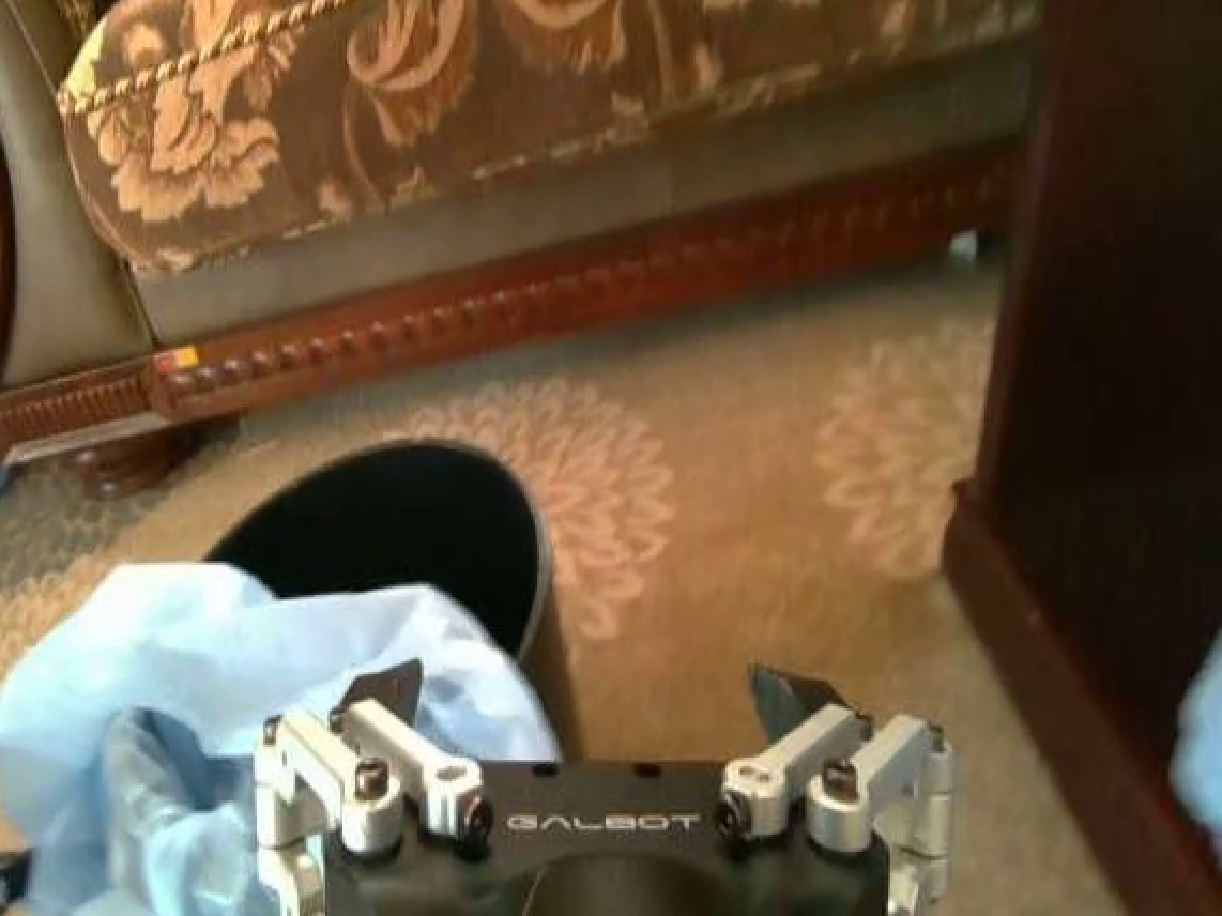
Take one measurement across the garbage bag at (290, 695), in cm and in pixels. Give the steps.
Real size ≈ 23.9 cm
Edge pixels: (30, 878), (438, 592)
Apparent size = √((438 - 30)² + (878 - 592)²) = 498 px
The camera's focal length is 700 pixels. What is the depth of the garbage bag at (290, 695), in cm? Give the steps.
Depth = focal length · real size / apparent size = 700 · 23.9 / 498 = 33.6 cm
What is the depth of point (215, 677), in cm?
30.6
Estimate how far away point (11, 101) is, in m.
0.764
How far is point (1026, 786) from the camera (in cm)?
49.4
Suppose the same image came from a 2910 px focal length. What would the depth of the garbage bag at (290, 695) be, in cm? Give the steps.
Depth = focal length · real size / apparent size = 2910 · 23.9 / 498 = 139.7 cm
